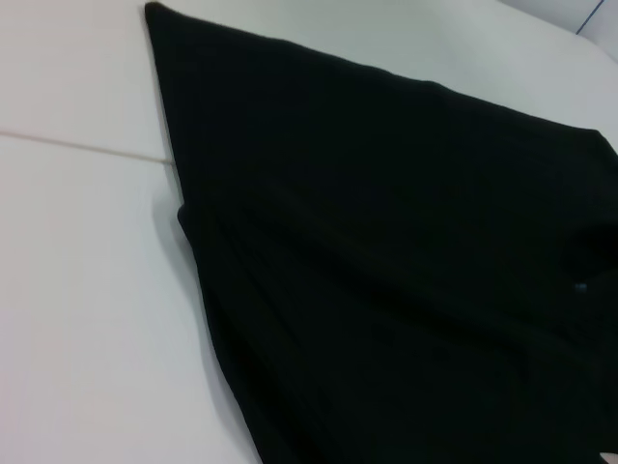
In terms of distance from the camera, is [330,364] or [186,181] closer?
[330,364]

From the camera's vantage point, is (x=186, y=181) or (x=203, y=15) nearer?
(x=186, y=181)

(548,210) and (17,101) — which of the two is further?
(548,210)

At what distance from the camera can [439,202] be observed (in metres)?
0.421

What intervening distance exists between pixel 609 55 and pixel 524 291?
869mm

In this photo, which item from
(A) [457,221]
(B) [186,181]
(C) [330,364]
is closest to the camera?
(C) [330,364]

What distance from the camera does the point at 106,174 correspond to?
305mm

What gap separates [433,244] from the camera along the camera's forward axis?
379mm

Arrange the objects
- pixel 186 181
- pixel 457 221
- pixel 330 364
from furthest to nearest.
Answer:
pixel 457 221, pixel 186 181, pixel 330 364

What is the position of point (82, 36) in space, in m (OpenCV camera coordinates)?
(-0.142, -0.129, 0.384)

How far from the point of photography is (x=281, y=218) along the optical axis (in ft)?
1.029

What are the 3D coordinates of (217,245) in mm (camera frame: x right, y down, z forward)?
(-42, 5, 294)

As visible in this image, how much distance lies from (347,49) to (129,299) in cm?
38.9

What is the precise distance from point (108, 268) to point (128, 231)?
2.6cm

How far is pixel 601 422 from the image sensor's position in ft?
1.056

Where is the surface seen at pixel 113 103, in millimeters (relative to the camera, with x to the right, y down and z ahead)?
(-111, -77, 347)

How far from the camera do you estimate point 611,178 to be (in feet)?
1.987

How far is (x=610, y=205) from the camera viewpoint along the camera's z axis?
0.555 meters

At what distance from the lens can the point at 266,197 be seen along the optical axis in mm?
320

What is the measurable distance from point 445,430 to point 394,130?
274 mm

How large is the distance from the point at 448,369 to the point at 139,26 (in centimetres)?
31.4

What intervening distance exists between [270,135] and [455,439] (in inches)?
8.65

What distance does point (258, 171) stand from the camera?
13.85 inches
